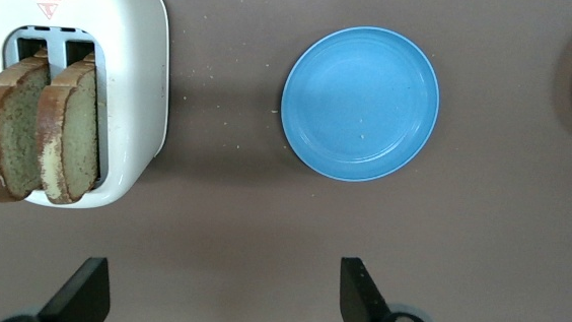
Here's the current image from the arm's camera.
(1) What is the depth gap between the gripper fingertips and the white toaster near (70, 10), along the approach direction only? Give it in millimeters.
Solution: 174 mm along the approach axis.
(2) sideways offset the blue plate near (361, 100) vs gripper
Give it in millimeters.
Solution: Around 153 mm right.
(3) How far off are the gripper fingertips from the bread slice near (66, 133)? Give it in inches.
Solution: approx 7.4 in
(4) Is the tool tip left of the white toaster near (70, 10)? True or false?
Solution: False.
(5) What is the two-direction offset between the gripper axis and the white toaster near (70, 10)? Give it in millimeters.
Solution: It's 141 mm left and 136 mm up in the gripper's frame.
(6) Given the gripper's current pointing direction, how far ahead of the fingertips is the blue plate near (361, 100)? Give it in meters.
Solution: It's 0.351 m.
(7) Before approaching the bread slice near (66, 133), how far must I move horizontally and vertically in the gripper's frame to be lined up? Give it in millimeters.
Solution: Aligning the claw with the bread slice near (66, 133) in the tool frame takes 128 mm left and 38 mm up.
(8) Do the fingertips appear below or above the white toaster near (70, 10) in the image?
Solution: The fingertips appear below the white toaster near (70, 10) in the image.
